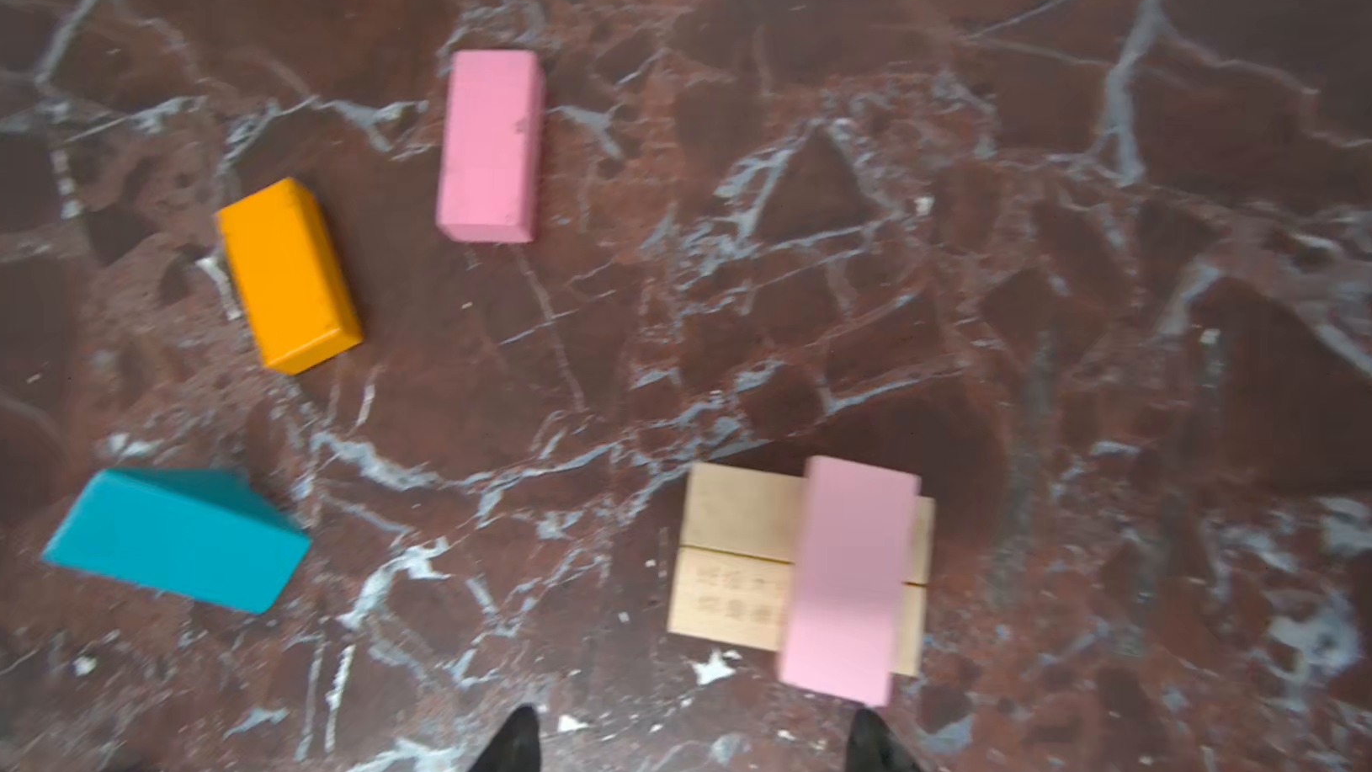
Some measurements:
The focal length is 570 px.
The maximum extent of the orange painted wooden bar located at (288,276) is roughly 2.4 inches.
Comparing how far the orange painted wooden bar located at (288,276) and the pale pink painted wooden bar located at (848,579) are from the camera, the farther is the orange painted wooden bar.
The depth at the teal wedge-shaped wooden block is 7.0 inches.
